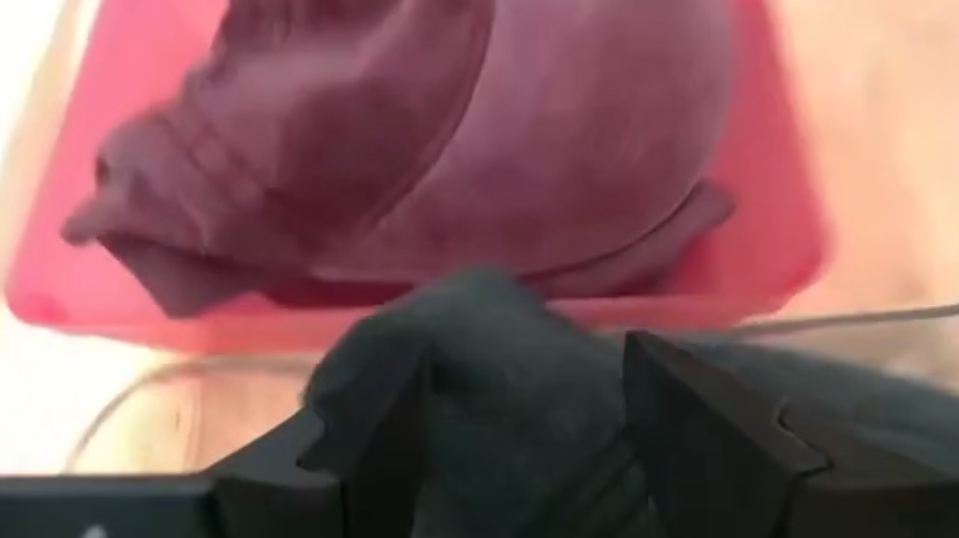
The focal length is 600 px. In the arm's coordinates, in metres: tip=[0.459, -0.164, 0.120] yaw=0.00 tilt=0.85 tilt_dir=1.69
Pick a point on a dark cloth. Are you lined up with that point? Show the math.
Dark cloth: at (509, 410)
Spot straight below the gripper: (532, 361)
Offset right in the image ≈ -0.004 m
Offset up in the image ≈ -0.008 m
Image right, in the arm's axes = (cos(yaw), sin(yaw)) = (cos(0.00), sin(0.00)) = (1.000, 0.000)
Image up, in the arm's axes = (-sin(yaw), cos(yaw)) = (0.000, 1.000)
Move = offset right × image right + offset up × image up = -0.004 × (1.000, 0.000) + (-0.008) × (0.000, 1.000) = (-0.004, -0.008) m
Goal = tip + move = (0.459, -0.164) + (-0.004, -0.008) = (0.455, -0.172) m
Length of the move = √((-0.004)² + (-0.008)²) = 0.009 m
Lined up (within 0.02 m)? 0.009 < 0.02, so yes
